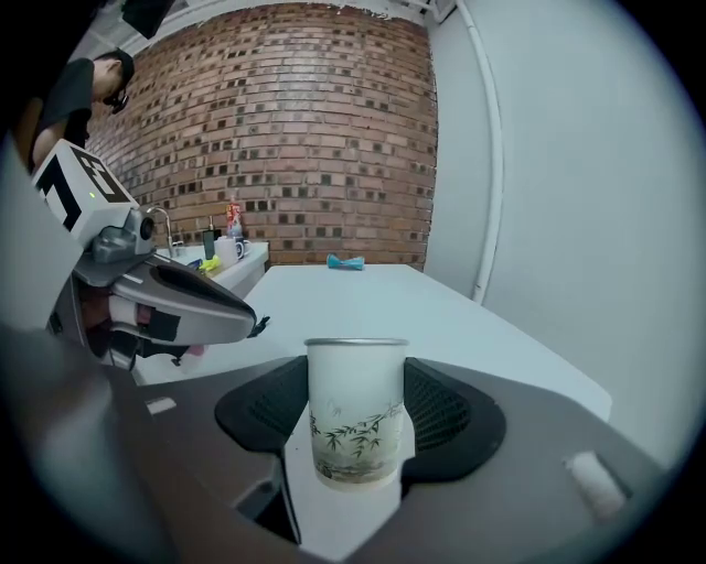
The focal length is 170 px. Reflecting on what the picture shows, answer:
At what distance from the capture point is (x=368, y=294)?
0.43 meters

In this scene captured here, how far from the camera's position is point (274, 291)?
1.347 feet

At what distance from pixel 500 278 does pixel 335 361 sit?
63.9cm

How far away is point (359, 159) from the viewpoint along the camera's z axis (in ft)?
2.20

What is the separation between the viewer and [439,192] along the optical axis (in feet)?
2.44

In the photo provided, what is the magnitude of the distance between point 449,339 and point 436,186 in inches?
32.40

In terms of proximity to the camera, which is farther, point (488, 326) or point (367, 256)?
point (367, 256)

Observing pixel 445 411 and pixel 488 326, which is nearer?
pixel 445 411

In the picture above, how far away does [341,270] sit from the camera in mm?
608

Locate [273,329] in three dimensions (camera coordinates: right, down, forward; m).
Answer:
(-0.139, 0.091, 0.263)

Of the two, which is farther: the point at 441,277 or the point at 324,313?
the point at 441,277

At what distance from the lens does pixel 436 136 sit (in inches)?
26.75

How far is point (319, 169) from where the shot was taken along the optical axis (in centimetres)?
65.8

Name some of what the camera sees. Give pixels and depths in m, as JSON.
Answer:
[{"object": "white cup", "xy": [355, 408], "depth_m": 0.068}]

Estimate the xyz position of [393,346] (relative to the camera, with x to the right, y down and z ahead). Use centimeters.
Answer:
(2.2, 3.8, 8.5)

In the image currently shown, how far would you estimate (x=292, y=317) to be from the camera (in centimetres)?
30.5

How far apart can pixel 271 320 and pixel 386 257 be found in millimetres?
686

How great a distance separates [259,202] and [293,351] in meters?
0.71
